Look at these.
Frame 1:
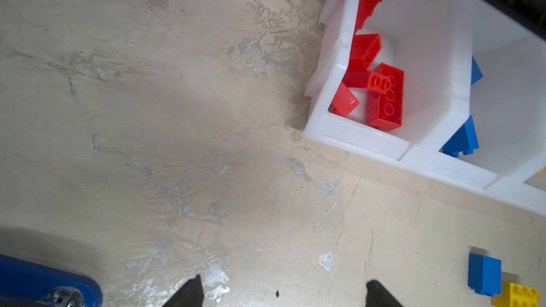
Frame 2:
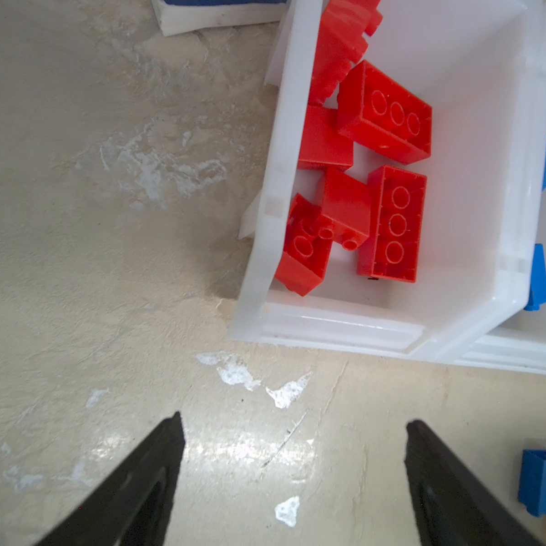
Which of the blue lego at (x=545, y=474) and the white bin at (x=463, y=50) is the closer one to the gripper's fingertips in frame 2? white bin
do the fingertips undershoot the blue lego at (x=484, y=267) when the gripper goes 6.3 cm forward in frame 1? yes
